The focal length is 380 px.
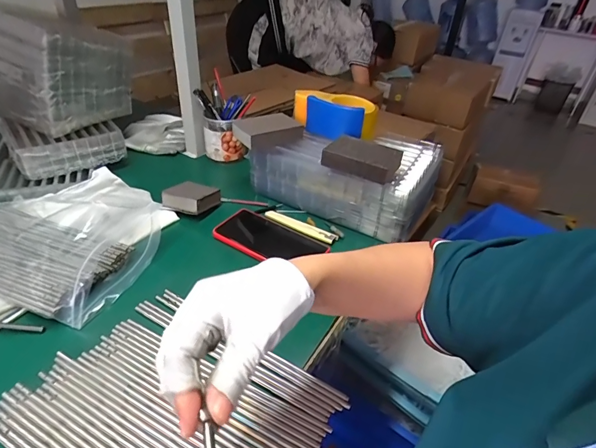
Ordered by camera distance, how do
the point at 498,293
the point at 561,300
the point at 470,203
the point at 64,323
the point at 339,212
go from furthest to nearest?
1. the point at 470,203
2. the point at 339,212
3. the point at 64,323
4. the point at 498,293
5. the point at 561,300

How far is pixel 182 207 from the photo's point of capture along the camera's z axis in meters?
0.591

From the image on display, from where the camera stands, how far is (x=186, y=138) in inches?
29.56

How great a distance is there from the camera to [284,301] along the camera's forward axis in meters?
0.256

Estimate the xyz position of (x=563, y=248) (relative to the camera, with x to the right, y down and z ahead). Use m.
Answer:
(0.167, 0.015, 0.238)

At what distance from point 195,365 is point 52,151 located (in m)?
0.570

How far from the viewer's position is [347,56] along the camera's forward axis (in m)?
1.630

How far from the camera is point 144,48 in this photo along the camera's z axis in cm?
179.6

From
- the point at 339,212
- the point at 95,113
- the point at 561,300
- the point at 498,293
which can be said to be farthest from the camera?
the point at 95,113

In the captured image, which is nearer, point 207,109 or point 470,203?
point 207,109

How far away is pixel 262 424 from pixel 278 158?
1.274ft

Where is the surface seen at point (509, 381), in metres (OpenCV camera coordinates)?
(0.126, 0.094, 0.227)

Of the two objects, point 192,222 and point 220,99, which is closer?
point 192,222

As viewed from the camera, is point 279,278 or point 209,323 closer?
point 209,323

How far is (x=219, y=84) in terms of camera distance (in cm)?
74.0

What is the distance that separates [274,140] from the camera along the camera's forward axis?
605 mm

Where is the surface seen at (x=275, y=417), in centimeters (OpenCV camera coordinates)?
(-2.1, 18.0, 35.4)

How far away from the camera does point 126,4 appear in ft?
5.246

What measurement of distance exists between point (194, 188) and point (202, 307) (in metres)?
0.411

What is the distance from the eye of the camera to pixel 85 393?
0.364m

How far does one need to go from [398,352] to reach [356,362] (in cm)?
11.7

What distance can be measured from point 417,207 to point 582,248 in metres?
0.318

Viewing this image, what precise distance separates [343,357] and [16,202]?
664 millimetres
